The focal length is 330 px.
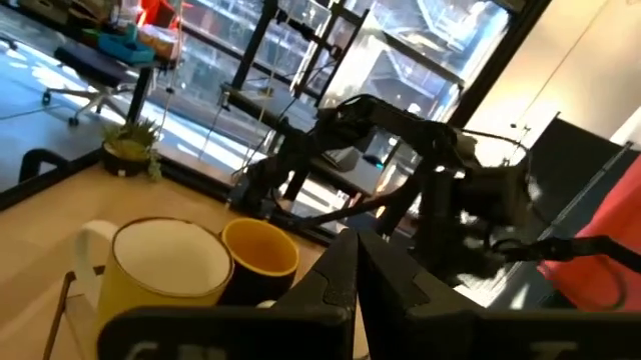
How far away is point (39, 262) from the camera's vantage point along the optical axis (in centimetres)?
47.0

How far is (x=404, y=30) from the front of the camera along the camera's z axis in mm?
3179

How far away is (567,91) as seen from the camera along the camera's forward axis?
2754mm

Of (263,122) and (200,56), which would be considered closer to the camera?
(263,122)

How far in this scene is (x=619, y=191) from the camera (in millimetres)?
2040

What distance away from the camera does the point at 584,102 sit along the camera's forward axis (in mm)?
2741

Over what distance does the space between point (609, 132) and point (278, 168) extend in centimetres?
321.9

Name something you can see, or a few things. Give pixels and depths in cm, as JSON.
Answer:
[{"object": "cream mug", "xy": [171, 265], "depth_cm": 25.0}, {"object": "yellow-orange mug", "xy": [262, 249], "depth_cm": 37.2}]

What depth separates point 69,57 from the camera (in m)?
2.26

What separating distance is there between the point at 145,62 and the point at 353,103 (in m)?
1.74

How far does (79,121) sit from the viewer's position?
237.1 centimetres

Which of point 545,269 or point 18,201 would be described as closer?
point 18,201

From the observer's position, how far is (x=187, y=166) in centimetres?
88.3

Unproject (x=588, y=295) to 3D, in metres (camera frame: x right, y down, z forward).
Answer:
(1.652, 0.702, 2.001)

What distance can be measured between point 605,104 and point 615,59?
1.172ft

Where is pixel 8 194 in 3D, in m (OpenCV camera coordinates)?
(-0.523, 0.019, 0.534)

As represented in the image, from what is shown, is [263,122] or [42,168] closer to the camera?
[42,168]

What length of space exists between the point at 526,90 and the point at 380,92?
1311 mm
